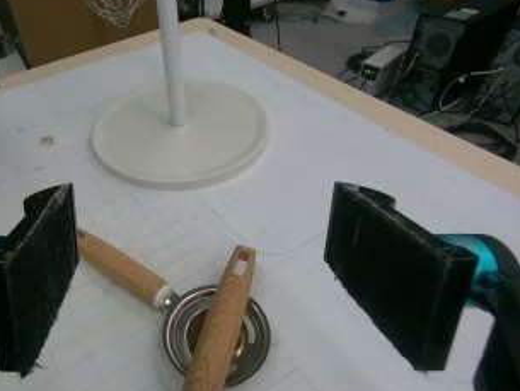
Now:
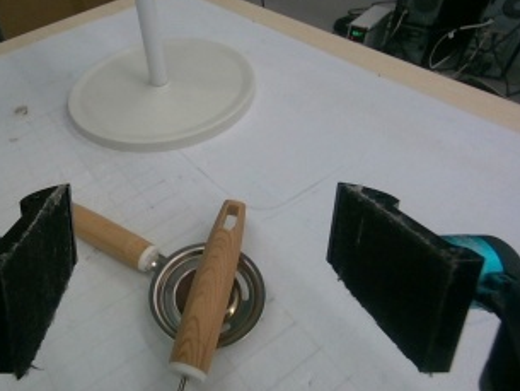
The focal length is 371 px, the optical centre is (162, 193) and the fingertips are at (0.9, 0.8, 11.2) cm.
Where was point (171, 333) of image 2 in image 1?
[181, 370]
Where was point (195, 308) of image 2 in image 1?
[205, 349]
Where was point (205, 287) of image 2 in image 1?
[215, 330]
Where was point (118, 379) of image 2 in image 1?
out of view
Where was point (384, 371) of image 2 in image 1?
out of view
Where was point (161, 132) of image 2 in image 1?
[178, 171]
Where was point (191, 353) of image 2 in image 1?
out of view
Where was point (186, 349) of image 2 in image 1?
[196, 388]
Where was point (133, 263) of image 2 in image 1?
[149, 300]
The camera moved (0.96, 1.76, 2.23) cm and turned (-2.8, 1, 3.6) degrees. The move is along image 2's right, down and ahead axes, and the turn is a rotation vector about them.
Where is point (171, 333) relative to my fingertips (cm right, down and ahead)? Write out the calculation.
Match in image 1: (181, 370)
Lens distortion: small
Corrected for the turn = (181, 370) rotated by (2.8, -1, -3.6) degrees = (184, 347)
Shift in y = 347 − 333 = 14 px
Pixels from centre = 347 − 193 = 154 px
Depth = (focal length × move down − pixels from centre × move ahead) / shift = (371 × 1.76 − 154 × 2.23) / 14 = (652.96 − 343.42) / 14 = 309.54 / 14 = 22.1 cm
Right of the camera = (x − centre x) × depth / focal length = (171 − 162) × 22.1 / 371 = 0.5 cm
Down from the camera = (y − centre y) × depth / focal length = (333 − 193) × 22.1 / 371 = 8.3 cm
From the fingertips = (right, down, depth) − fingertips = (0.5, 8.3, 22.1) − (0.9, 0.8, 11.2) = (-0.4, 7.5, 10.9) cm
Between the fingers? no
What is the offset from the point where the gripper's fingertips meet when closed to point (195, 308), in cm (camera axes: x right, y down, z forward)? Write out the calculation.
Match in image 1: (205, 349)
Lens distortion: small
Corrected for the turn = (205, 349) rotated by (2.8, -1, -3.6) degrees = (207, 325)
Shift in y = 325 − 308 = 17 px
Pixels from centre = 325 − 193 = 132 px
Depth = (focal length × move down − pixels from centre × move ahead) / shift = (371 × 1.76 − 132 × 2.23) / 17 = (652.96 − 294.36) / 17 = 358.6 / 17 = 21.1 cm
Right of the camera = (x − centre x) × depth / focal length = (195 − 162) × 21.1 / 371 = 1.9 cm
Down from the camera = (y − centre y) × depth / focal length = (308 − 193) × 21.1 / 371 = 6.5 cm
From the fingertips = (right, down, depth) − fingertips = (1.9, 6.5, 21.1) − (0.9, 0.8, 11.2) = (1.0, 5.7, 9.9) cm
Between the fingers? no
